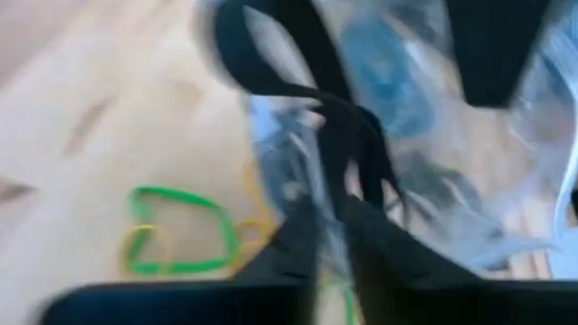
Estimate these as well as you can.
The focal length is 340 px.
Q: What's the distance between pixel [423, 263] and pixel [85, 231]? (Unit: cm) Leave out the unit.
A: 16.2
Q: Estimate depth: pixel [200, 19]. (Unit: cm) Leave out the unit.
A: 26.6
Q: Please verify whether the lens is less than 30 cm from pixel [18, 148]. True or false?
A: true
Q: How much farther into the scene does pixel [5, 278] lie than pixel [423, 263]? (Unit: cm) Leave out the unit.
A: 8.2
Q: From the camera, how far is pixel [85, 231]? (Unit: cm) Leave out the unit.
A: 16.8
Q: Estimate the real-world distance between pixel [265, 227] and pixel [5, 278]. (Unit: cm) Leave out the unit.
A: 12.7
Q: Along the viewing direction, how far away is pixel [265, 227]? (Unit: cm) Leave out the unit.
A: 21.9
